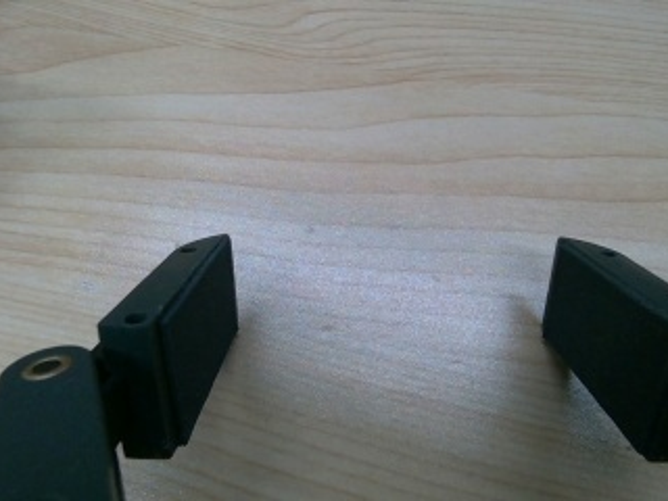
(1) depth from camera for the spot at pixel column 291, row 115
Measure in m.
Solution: 0.134 meters from the camera.
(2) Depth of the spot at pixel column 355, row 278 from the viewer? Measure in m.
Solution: The spot at pixel column 355, row 278 sits about 0.108 meters away.
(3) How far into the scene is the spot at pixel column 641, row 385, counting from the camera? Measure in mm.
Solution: Around 64 millimeters.
